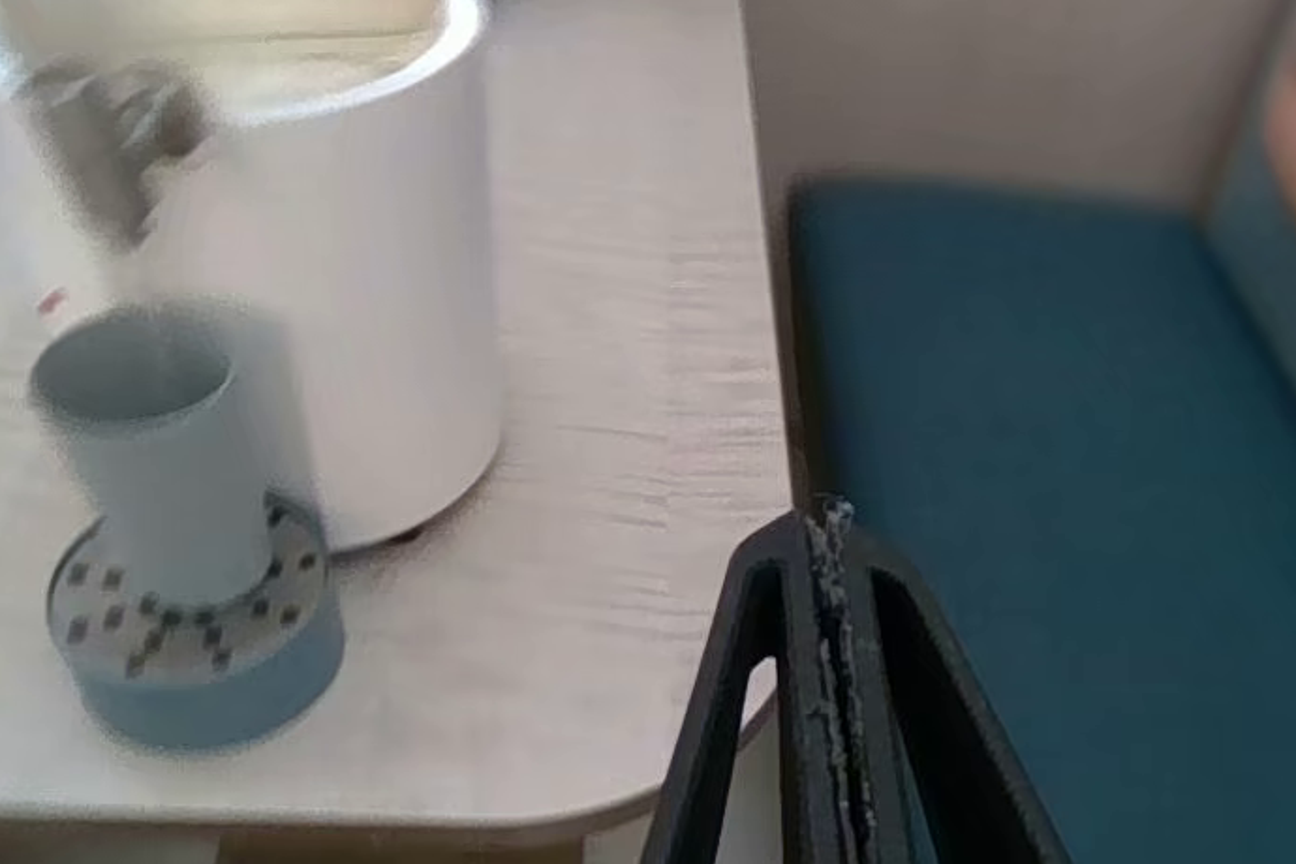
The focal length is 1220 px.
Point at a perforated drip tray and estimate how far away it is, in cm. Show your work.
Position in the image: (196, 671)
Edge pixels: (57, 648), (336, 608)
Apparent size = √((336 - 57)² + (648 - 608)²) = 282 px
True size ≈ 11.4 cm
Depth = focal length · true size / apparent size = 1220 · 11.4 / 282 = 49.3 cm
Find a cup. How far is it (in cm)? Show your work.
Position in the image: (186, 493)
Edge pixels: (97, 317), (239, 594)
Apparent size = √((239 - 97)² + (594 - 317)²) = 311 px
True size ≈ 12.6 cm
Depth = focal length · true size / apparent size = 1220 · 12.6 / 311 = 49.4 cm
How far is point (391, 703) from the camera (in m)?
0.56
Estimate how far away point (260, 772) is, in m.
0.53
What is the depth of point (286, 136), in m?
0.46
